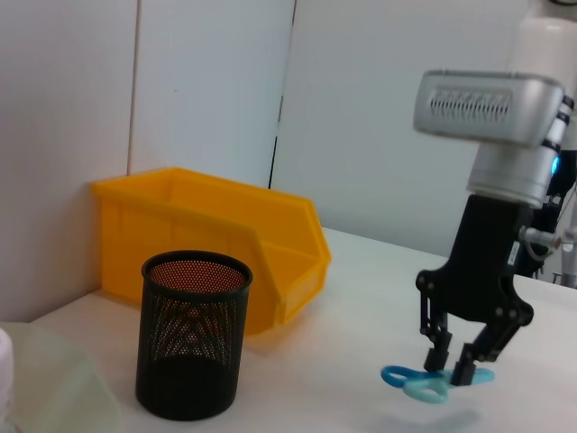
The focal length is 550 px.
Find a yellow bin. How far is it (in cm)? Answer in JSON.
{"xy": [169, 209], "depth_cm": 51.1}
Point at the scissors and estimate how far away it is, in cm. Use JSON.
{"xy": [417, 383], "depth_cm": 43.7}
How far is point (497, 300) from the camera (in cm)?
39.3
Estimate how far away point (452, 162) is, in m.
0.876
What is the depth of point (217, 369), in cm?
40.5
